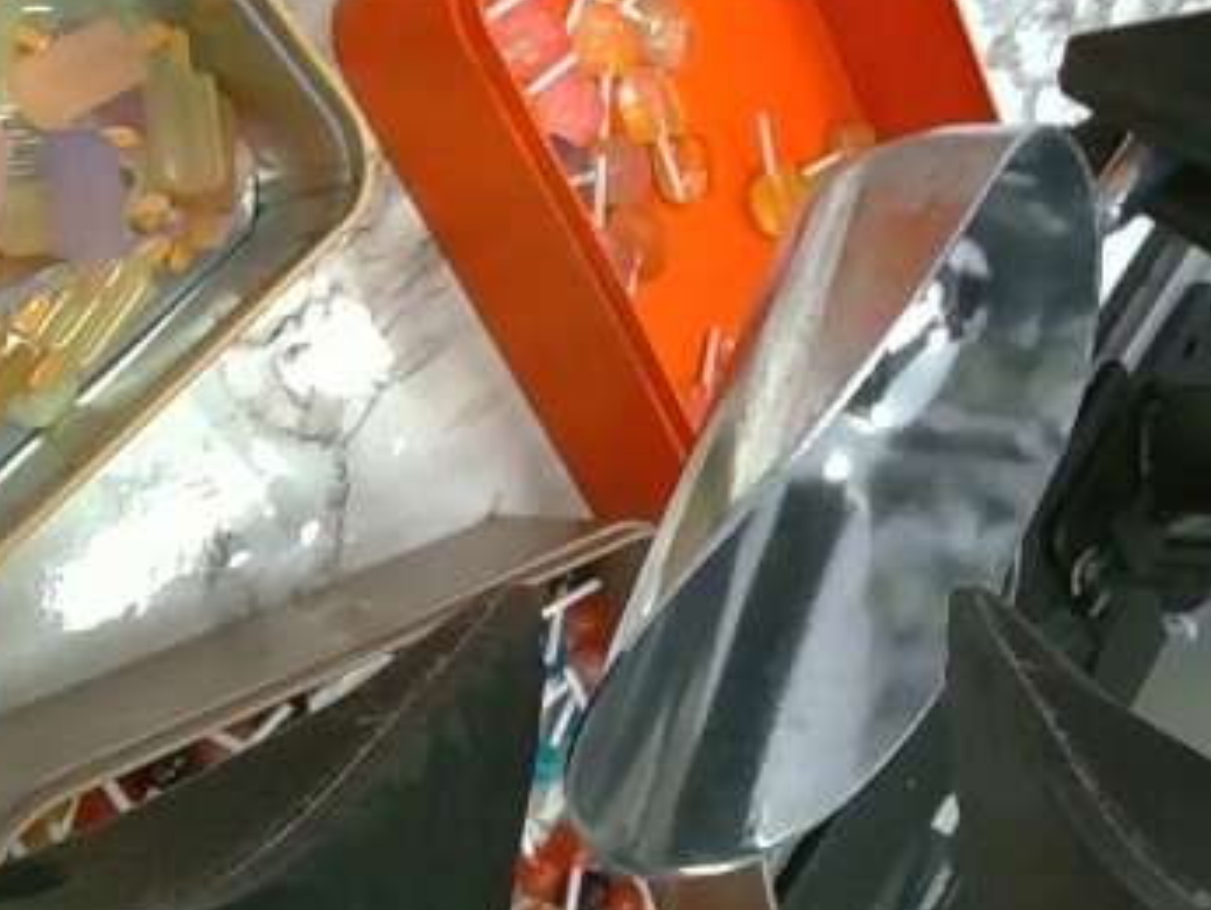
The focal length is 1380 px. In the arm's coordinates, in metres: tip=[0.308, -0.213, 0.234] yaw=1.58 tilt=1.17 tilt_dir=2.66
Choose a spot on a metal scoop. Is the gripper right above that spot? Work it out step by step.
Metal scoop: at (897, 411)
Going straight down, the gripper lands at: (712, 615)
Gap right in the image ≈ 0.031 m
Gap up in the image ≈ 0.025 m
Image right, in the arm's axes = (cos(yaw), sin(yaw)) = (cos(1.58), sin(1.58)) = (-0.009, 1.000)
Image up, in the arm's axes = (-sin(yaw), cos(yaw)) = (-1.000, -0.009)
Move = gap right × image right + gap up × image up = 0.031 × (-0.009, 1.000) + 0.025 × (-1.000, -0.009) = (-0.025, 0.031) m
Target = tip + move = (0.308, -0.213) + (-0.025, 0.031) = (0.283, -0.182) m
Distance to move = √((-0.025)² + 0.031²) = 0.040 m
Lined up (within 0.02 m)? 0.040 ≥ 0.02, so no
